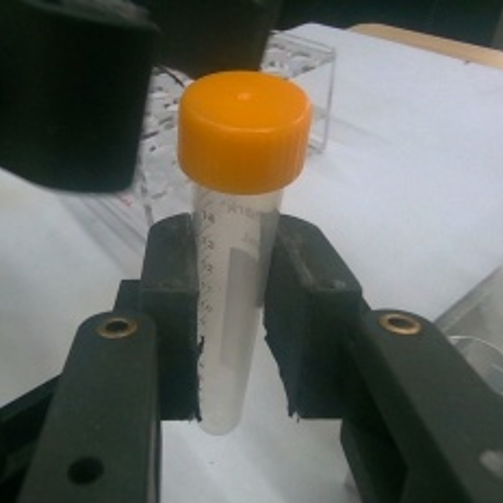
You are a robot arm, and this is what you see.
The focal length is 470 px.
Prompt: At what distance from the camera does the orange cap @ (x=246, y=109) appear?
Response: It's roughly 6.2 cm from the lens.

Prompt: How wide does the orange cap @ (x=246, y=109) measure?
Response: Best guess: 1.7 cm.

